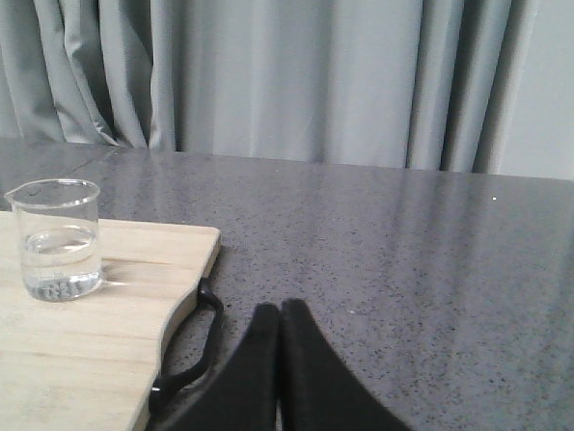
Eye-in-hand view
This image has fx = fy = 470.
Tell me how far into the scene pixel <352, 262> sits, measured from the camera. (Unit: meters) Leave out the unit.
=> 0.392
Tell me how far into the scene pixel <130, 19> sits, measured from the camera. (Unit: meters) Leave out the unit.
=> 0.645
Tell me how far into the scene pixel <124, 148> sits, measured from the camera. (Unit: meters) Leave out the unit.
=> 0.702
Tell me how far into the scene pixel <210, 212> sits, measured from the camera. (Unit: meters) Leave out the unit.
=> 0.480
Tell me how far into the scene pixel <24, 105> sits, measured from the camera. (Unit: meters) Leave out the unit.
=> 0.690
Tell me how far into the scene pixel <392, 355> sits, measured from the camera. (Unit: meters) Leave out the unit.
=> 0.280
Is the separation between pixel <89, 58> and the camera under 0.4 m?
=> No.
